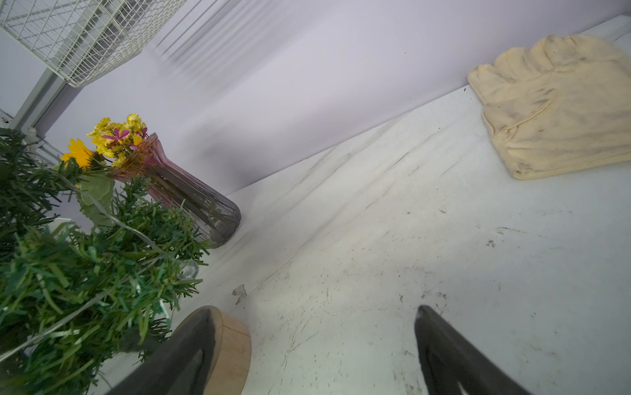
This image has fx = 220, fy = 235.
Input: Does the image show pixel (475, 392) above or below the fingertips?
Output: below
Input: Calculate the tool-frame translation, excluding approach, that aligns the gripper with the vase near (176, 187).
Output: 24.5 cm to the left, 8.0 cm down
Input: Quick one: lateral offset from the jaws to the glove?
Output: 28.6 cm to the right
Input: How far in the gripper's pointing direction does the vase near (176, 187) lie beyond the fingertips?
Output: 29.2 cm
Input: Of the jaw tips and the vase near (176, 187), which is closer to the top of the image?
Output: the vase near (176, 187)
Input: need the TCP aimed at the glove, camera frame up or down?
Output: up
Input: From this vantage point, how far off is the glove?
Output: 26.3 cm
